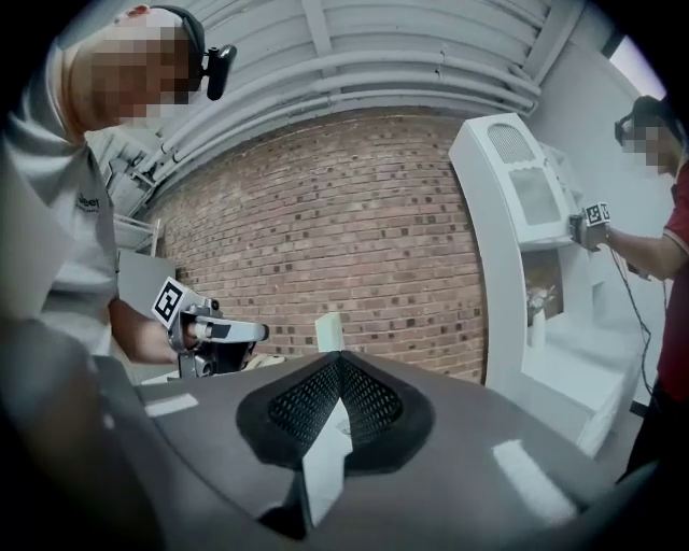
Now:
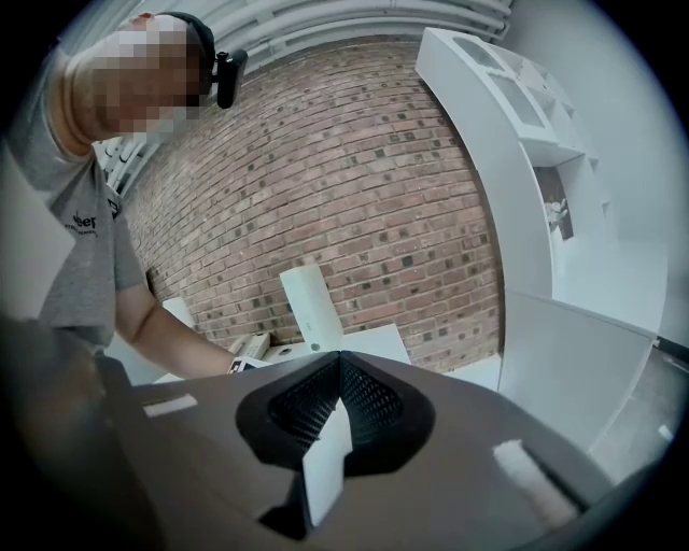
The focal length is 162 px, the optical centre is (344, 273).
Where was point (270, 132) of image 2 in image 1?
[319, 190]
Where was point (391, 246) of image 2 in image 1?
[399, 309]
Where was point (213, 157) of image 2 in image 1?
[265, 194]
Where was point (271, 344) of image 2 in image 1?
hidden
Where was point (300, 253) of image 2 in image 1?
[326, 300]
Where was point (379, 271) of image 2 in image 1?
[387, 327]
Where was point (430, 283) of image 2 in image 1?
[425, 343]
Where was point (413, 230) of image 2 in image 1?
[420, 299]
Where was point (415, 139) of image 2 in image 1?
[435, 222]
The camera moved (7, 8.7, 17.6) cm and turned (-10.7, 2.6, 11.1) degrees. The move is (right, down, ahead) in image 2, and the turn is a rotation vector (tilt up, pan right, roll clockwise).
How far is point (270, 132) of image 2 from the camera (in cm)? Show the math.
Same point in image 1: (319, 190)
Lens distortion: too large to triangulate
Estimated depth ≈ 62.0 cm
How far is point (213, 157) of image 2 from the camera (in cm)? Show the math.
Same point in image 1: (265, 194)
Lens distortion: too large to triangulate
Estimated depth ≈ 66.3 cm
